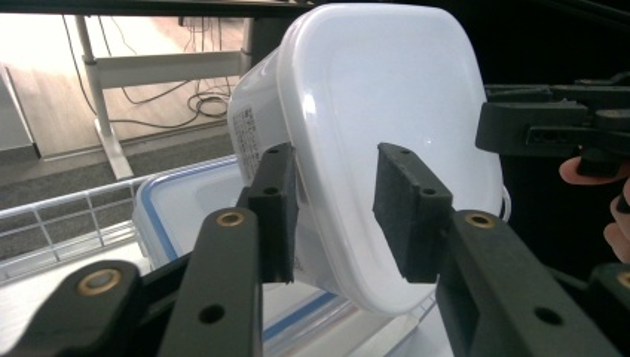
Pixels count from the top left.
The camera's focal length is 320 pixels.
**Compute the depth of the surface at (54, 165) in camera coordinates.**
1.35 meters

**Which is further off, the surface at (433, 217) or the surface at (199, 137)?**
The surface at (199, 137)

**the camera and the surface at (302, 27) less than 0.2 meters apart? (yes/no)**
Yes

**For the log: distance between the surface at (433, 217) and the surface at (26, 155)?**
1.77 meters

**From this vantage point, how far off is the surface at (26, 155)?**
1.34 meters

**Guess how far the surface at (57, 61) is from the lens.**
2.01 meters

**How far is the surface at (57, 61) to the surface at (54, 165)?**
1.08 meters

